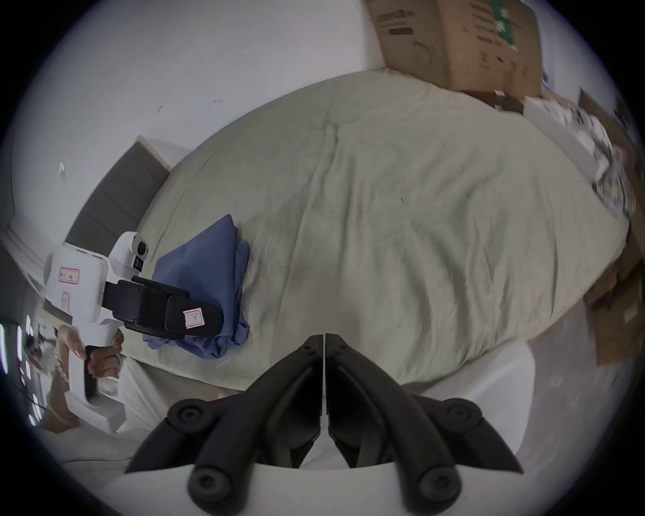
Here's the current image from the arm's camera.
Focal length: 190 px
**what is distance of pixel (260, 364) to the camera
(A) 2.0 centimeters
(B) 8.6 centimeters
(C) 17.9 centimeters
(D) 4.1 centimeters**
C

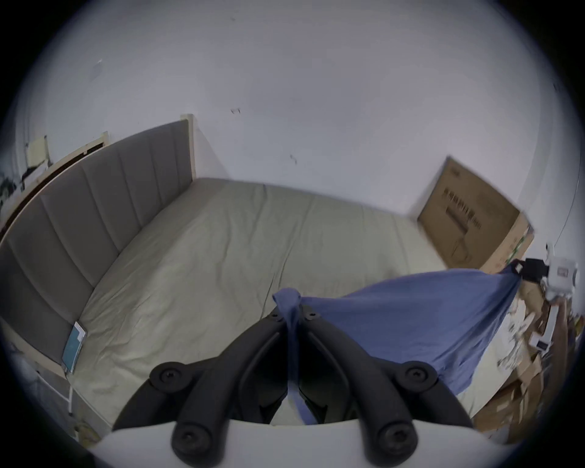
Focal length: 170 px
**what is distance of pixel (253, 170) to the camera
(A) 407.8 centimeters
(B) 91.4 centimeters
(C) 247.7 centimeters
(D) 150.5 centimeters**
B

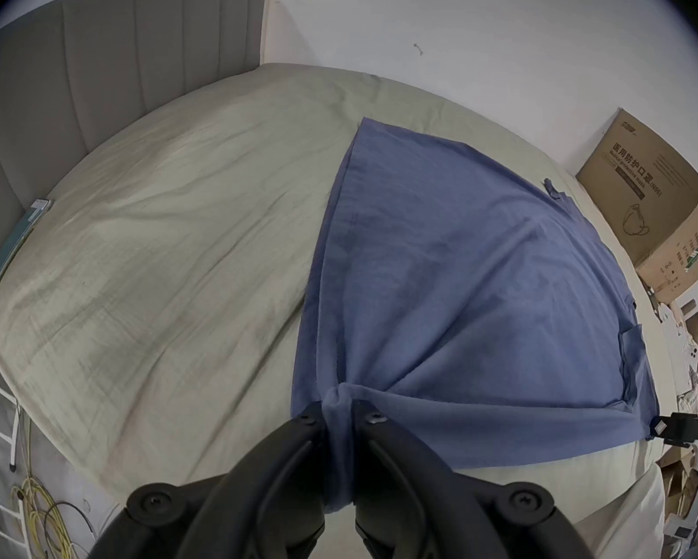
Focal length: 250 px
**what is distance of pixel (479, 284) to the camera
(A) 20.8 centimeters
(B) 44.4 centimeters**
A

